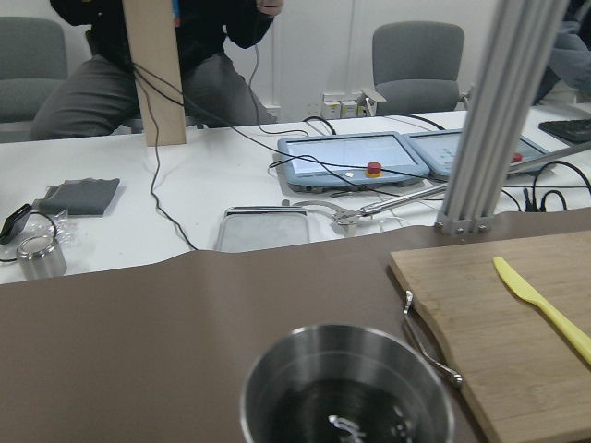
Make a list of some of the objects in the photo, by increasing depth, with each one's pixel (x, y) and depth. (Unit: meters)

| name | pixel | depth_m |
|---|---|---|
| wooden cutting board | [524, 382] | 0.362 |
| silver metal handle | [455, 378] | 0.370 |
| aluminum profile post | [522, 36] | 0.435 |
| yellow plastic knife | [524, 290] | 0.450 |
| metal cup | [38, 257] | 0.607 |
| silver metal tray | [243, 229] | 0.685 |
| dark gray cloth | [89, 196] | 0.799 |
| blue tablet device | [313, 164] | 0.894 |
| wooden post | [151, 37] | 0.909 |
| blue tablet device | [438, 149] | 0.981 |
| black keyboard | [578, 131] | 1.108 |
| dark gray cloth | [100, 95] | 1.178 |
| gray office chair | [33, 54] | 1.830 |
| gray office chair | [416, 65] | 1.913 |

